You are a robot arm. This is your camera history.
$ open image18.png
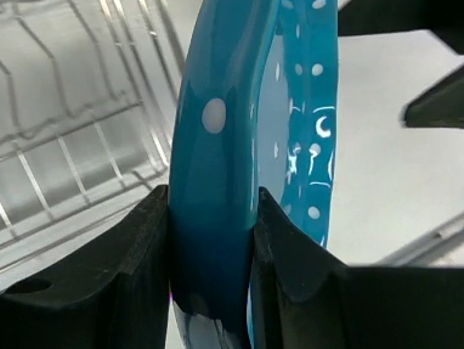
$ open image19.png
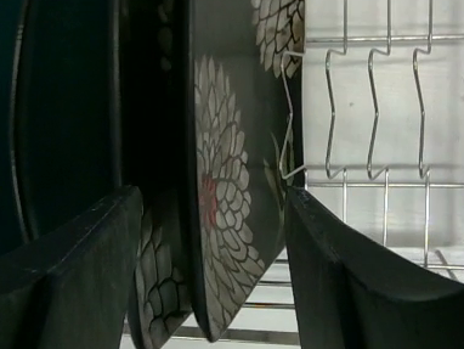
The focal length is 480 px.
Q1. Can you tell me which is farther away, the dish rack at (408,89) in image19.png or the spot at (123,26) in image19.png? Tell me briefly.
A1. The dish rack at (408,89) in image19.png.

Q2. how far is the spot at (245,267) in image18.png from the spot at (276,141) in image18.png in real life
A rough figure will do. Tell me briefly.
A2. They're about 13 cm apart.

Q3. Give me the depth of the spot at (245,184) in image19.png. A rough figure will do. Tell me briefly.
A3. It's roughly 29 cm from the lens.

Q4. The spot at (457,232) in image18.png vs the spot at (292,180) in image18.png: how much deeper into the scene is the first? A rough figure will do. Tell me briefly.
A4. It's 36 cm deeper.

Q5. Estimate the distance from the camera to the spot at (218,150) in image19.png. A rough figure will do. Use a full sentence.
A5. The camera is 25 cm from the spot at (218,150) in image19.png.

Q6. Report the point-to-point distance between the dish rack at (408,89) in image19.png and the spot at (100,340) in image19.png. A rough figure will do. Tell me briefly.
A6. That's roughly 32 cm.

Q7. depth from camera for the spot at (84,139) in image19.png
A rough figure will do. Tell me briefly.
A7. Looks like 20 cm.

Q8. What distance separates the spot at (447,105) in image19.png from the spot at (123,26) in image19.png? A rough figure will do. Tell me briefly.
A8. That's roughly 28 cm.

